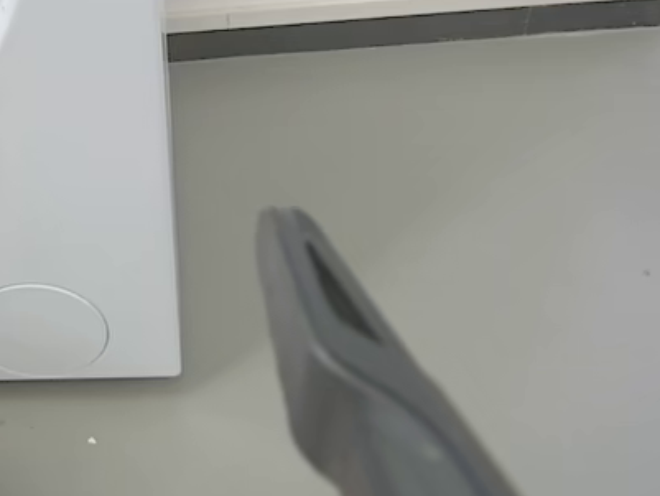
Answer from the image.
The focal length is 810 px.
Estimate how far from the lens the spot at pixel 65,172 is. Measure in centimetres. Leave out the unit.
52.4
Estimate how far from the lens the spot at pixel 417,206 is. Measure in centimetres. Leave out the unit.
92.7
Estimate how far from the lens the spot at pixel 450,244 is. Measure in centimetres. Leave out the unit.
88.6
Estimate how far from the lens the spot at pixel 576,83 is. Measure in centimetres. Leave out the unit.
112.8
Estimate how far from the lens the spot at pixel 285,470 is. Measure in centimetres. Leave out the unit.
66.8
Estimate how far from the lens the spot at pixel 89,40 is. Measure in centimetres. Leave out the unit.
46.3
